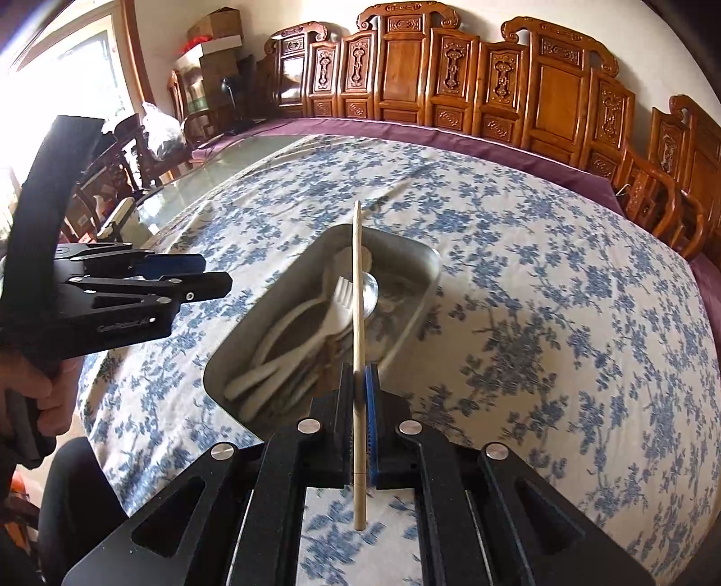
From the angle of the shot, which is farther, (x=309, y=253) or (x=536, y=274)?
(x=536, y=274)

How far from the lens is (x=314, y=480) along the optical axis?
0.07 meters

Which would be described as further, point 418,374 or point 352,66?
point 352,66

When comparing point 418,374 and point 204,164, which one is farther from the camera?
point 204,164

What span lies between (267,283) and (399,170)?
1.093ft

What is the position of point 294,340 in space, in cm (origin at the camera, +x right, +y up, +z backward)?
(-5.7, -3.2, -24.2)

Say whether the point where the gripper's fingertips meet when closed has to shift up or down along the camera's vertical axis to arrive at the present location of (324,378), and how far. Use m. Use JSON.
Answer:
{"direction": "down", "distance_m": 0.025}

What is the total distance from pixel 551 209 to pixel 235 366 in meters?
0.51

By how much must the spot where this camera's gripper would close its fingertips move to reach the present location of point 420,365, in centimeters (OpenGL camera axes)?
(5.2, -1.6, -10.2)

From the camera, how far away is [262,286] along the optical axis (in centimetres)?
30.8

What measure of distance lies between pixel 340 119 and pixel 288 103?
1.570ft

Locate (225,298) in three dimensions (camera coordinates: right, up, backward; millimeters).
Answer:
(-158, 7, -302)

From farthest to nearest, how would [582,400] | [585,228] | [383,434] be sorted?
[585,228], [582,400], [383,434]

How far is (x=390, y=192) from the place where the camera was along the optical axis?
0.41 m

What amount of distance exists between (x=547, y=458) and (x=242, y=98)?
79.30 inches

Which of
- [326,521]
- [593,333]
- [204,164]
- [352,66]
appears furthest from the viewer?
[352,66]

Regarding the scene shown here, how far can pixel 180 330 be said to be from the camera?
27.7cm

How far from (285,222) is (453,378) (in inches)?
12.23

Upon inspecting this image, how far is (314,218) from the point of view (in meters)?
0.39

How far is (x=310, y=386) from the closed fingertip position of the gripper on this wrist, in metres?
0.11

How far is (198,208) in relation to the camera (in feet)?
1.52

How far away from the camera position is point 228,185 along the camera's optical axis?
513mm

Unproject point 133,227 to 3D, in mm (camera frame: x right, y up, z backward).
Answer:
(-524, 179, -469)

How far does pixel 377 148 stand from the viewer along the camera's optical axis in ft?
1.84

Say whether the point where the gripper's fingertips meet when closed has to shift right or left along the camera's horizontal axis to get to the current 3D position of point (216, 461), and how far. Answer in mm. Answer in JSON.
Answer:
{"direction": "left", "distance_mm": 41}

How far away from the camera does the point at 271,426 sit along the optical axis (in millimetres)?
204

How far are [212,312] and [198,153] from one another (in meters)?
1.44
